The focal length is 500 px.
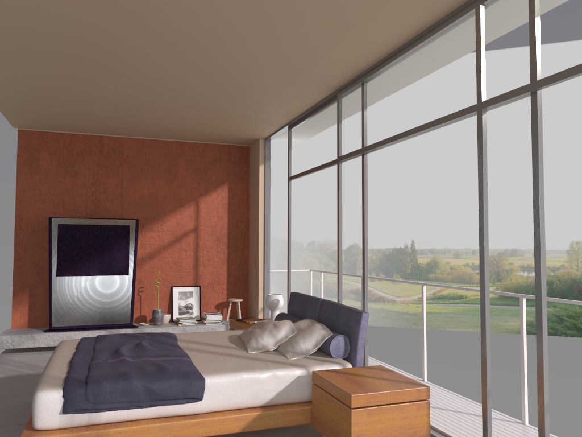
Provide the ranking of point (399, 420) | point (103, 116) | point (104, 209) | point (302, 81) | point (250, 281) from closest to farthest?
1. point (399, 420)
2. point (302, 81)
3. point (103, 116)
4. point (104, 209)
5. point (250, 281)

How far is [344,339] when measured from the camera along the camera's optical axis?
405 centimetres

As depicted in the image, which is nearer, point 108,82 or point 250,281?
point 108,82

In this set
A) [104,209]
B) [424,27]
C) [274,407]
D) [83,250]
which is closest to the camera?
[274,407]

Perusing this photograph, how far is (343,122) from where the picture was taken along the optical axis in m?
25.1

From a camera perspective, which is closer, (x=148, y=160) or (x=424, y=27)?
(x=424, y=27)

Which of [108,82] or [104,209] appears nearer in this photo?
[108,82]

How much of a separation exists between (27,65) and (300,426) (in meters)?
4.11

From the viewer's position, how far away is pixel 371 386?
10.6 feet

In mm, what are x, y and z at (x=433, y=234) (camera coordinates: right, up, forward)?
(6618, -724, 23335)

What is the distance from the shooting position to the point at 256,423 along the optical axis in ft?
11.5

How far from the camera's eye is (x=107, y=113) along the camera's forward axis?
6.50 meters

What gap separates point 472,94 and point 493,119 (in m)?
1.47

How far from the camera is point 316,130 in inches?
292

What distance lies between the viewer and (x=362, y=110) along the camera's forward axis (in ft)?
16.5

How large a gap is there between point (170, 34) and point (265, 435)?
3255 millimetres

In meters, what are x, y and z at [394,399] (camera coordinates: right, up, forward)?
(0.65, -1.13, 3.14)

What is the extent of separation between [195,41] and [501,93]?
2154cm

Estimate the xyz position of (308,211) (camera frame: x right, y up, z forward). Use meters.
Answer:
(0.88, 0.33, 25.45)

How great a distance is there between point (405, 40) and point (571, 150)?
815 inches

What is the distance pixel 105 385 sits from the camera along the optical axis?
127 inches

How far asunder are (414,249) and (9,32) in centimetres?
2136

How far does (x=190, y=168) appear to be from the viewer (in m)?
8.16
